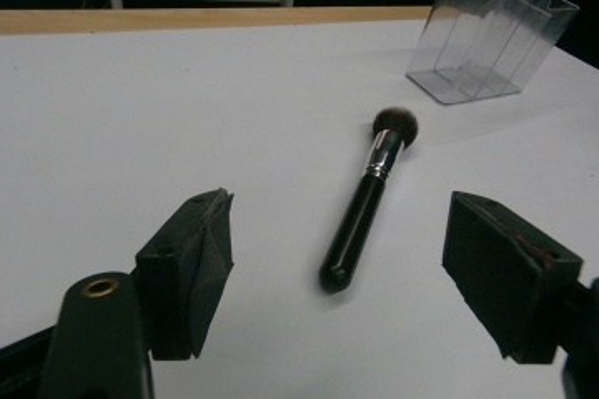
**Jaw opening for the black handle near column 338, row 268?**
1.6 cm, roughly.

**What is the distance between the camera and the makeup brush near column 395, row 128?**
About 25.6 cm from the camera.

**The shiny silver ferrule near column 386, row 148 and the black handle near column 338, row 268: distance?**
Straight line: 10.3 cm.

